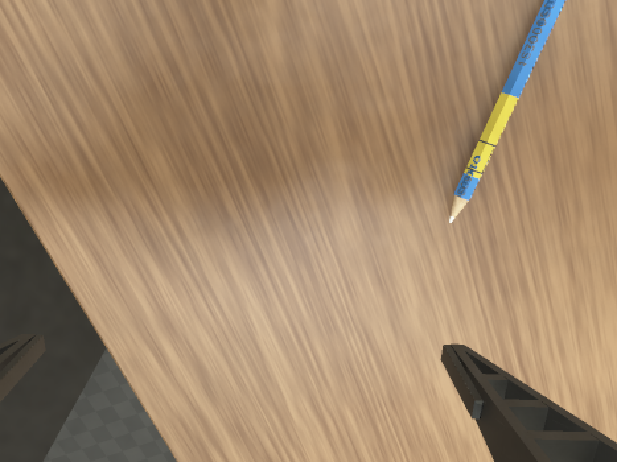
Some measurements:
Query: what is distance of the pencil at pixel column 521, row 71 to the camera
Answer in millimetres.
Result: About 186 millimetres.
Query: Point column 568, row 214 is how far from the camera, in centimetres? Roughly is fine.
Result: About 21 centimetres.
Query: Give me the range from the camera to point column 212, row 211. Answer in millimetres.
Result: About 202 millimetres.
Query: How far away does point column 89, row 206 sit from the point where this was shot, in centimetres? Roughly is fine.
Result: About 20 centimetres.
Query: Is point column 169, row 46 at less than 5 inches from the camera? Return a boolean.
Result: False
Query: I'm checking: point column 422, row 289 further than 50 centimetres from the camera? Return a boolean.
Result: False
